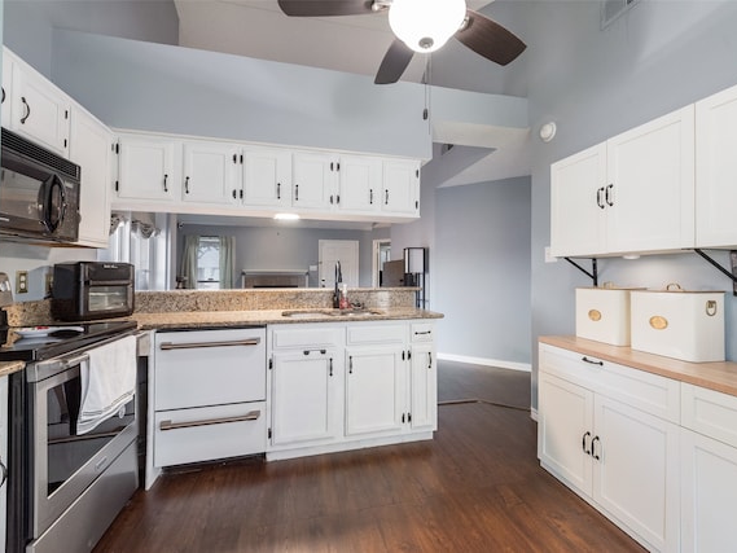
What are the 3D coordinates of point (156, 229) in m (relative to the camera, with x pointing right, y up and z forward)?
(-2.18, 0.48, 3.79)

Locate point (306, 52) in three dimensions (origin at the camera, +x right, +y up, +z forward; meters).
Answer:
(-0.78, 2.84, 4.59)

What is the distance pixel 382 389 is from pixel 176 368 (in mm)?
1345

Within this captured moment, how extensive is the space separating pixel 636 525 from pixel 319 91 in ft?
11.0

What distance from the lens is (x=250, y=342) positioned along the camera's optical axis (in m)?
2.33

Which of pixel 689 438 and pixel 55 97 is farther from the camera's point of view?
pixel 55 97

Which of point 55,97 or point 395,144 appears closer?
point 55,97

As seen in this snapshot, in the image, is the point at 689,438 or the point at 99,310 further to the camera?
the point at 99,310

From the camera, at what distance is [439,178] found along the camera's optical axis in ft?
17.3

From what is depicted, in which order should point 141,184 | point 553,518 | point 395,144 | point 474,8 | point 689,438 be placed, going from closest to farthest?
point 689,438
point 553,518
point 141,184
point 395,144
point 474,8

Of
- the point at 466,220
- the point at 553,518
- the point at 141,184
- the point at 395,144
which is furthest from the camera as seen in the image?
the point at 466,220

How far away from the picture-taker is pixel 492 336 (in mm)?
4872

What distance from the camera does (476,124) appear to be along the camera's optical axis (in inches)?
128

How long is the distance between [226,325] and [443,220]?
3.86m

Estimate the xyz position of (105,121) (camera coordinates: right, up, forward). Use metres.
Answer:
(-1.80, 1.07, 2.53)

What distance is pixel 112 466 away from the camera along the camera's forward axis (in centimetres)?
183

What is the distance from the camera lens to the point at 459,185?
205 inches

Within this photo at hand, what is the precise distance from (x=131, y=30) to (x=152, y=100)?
93 cm

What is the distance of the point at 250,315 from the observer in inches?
107

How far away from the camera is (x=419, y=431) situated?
8.77 feet

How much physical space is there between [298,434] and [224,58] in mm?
2785

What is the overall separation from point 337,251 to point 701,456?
6450mm

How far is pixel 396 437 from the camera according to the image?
2.65m
